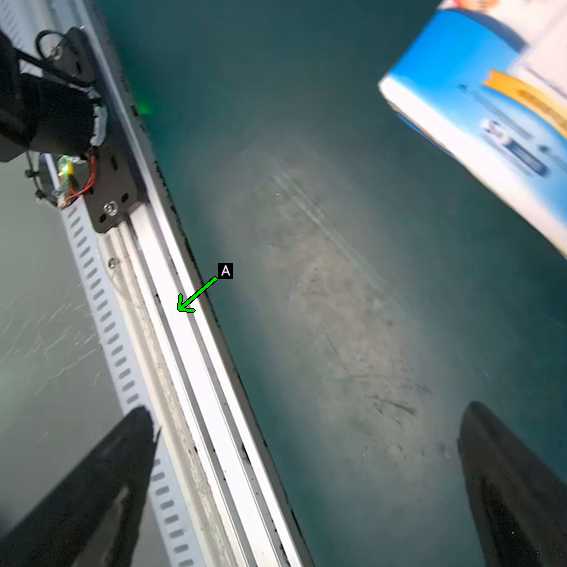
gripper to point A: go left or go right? I'd say left.
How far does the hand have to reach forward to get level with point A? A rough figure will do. Roughly 198 millimeters.
